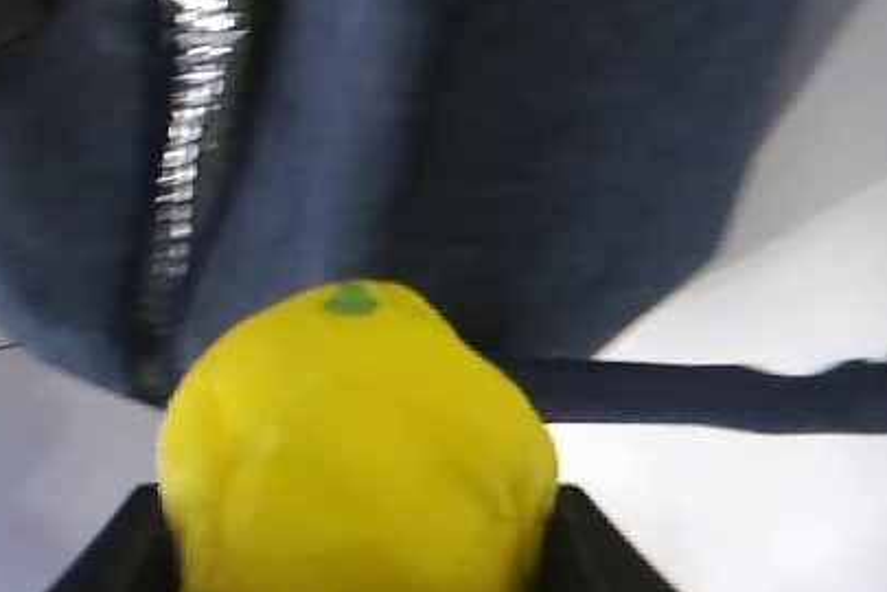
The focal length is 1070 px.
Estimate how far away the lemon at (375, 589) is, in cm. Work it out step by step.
True size ~ 3.4 cm
Edge pixels: (180, 589), (528, 589)
Size in pixels = 528 - 180 = 348 px
Depth = focal length * true size / size in pixels = 1070 * 3.4 / 348 = 10.5 cm
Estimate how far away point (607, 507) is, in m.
0.37
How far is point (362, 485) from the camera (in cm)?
10.3
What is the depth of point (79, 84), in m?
0.22
